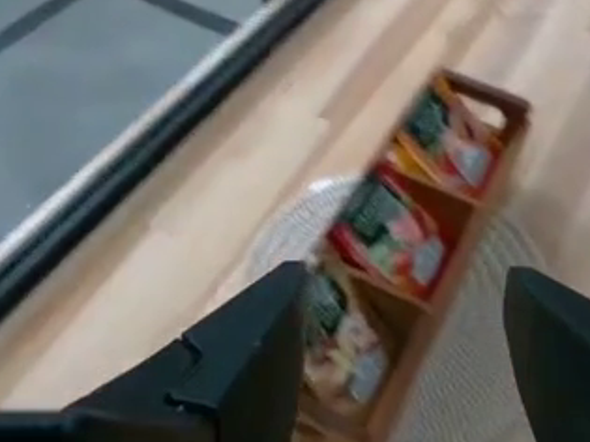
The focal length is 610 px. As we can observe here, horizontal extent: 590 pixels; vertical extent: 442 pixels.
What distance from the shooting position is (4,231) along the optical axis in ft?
4.818

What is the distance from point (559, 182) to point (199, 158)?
0.863ft

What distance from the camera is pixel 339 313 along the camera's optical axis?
0.308m

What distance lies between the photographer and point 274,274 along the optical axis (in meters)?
0.101

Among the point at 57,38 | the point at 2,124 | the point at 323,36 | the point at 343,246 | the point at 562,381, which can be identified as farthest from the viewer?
the point at 57,38

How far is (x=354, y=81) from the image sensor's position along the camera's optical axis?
49.2 centimetres

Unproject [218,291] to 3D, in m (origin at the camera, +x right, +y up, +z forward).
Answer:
(-0.046, -0.043, 0.387)

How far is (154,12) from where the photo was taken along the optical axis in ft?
6.336

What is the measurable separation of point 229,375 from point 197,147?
1.316 feet

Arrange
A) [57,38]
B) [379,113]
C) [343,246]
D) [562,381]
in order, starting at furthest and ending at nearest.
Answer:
[57,38] > [379,113] > [343,246] > [562,381]

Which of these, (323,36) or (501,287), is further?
(323,36)

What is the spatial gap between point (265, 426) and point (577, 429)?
4.1 centimetres

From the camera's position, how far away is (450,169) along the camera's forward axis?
371mm

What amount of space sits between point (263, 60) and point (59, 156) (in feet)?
4.008

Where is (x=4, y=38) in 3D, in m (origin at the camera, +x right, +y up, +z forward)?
(-0.857, 0.546, 1.876)

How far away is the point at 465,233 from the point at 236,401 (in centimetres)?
29.2

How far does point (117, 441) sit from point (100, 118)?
171.9cm

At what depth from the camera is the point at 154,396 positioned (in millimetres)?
63

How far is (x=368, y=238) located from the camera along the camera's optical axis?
1.111 feet

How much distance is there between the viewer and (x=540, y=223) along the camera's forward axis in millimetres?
404

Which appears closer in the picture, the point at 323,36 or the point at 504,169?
the point at 504,169

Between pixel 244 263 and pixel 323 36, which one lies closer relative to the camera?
pixel 244 263

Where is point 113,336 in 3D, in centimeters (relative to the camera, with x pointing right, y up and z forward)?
(-10.5, -6.7, 37.3)
